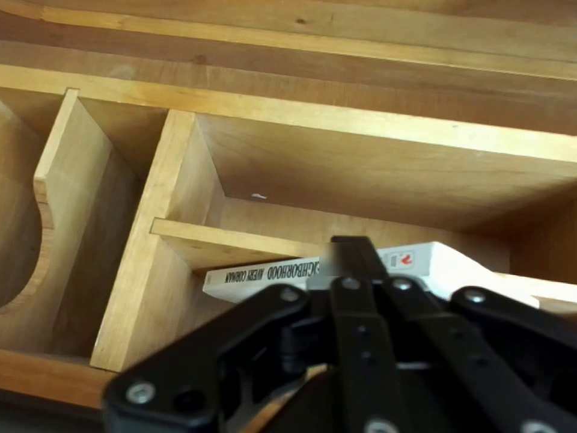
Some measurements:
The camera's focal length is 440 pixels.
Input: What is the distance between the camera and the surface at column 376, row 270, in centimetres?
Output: around 14.0cm
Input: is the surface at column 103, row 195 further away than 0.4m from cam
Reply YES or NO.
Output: NO
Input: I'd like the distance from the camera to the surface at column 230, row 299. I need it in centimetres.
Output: around 29.4cm
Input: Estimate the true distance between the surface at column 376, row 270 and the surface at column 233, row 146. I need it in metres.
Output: around 0.194m
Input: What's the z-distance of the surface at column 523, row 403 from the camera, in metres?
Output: around 0.076m
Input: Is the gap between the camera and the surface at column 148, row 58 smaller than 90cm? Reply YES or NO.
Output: YES
